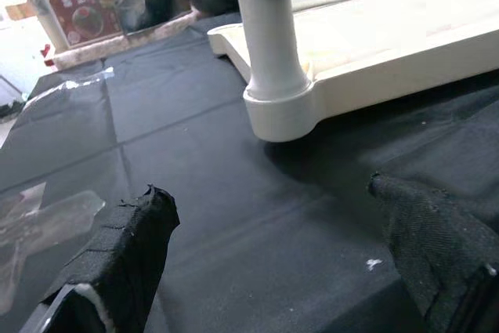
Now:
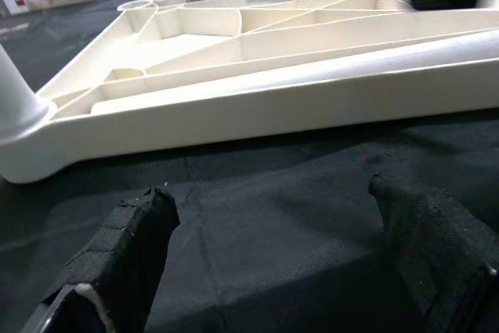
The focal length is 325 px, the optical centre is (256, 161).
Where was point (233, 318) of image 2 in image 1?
out of view
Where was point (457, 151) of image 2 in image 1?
out of view
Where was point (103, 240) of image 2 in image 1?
on the gripper
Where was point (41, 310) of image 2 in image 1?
on the gripper
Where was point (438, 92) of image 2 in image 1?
out of view
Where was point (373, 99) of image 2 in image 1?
out of view
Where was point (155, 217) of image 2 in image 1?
on the gripper
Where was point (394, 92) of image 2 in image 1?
out of view
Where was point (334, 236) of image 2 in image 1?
out of view
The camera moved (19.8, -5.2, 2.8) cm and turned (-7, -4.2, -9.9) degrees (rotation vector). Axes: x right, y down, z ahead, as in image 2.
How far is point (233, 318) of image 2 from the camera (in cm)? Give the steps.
Same point in image 1: out of view, so can't triangulate
Depth ~ 12.7 cm
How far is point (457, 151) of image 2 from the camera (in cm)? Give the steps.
Same point in image 1: out of view, so can't triangulate
Depth ~ 17.8 cm
